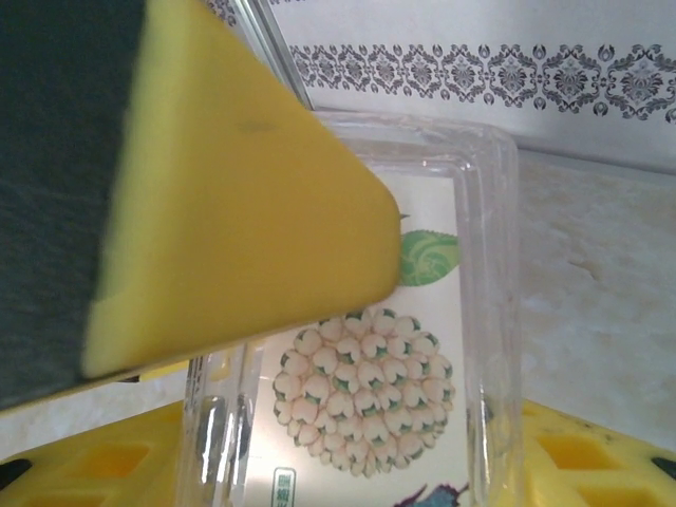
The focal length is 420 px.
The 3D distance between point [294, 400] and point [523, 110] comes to 48 centimeters.
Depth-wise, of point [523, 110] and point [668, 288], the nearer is point [668, 288].
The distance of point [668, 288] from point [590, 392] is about 11 centimeters.
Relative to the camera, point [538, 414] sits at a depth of 8 centimeters.
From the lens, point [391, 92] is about 58 centimeters away.
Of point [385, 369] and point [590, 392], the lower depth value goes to point [385, 369].
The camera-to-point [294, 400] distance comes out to 7 centimeters.
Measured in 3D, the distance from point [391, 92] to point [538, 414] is 56 centimeters.
